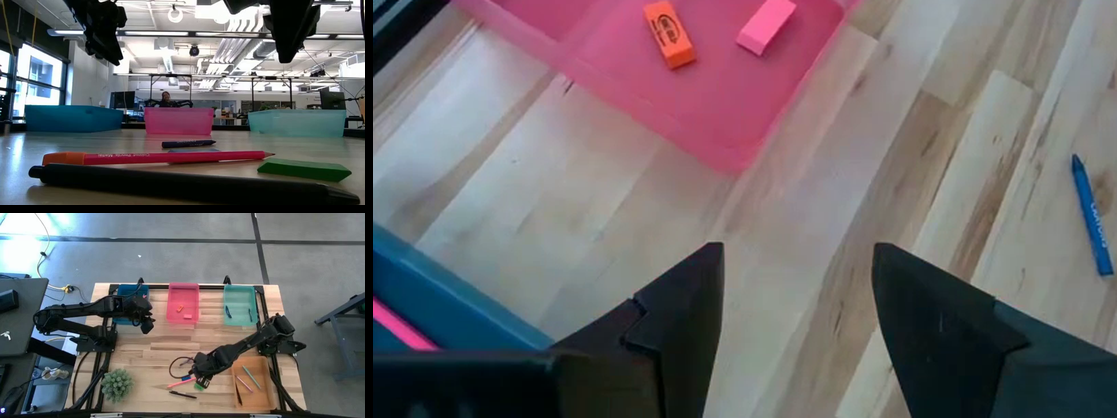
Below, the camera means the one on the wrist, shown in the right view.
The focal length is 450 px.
**State the distance between the gripper fingertips and the blue crayon @ [1091, 212]. Roughly is fine. Reply in plain English.**
30cm, roughly.

**State the distance between the gripper fingertips and the pink eraser @ [763, 22]. Roughly is fine. Reply in plain English.**
26cm, roughly.

**State the distance between the gripper fingertips and the pink stick @ [382, 321]. Roughly is fine. Reply in plain English.**
27cm, roughly.

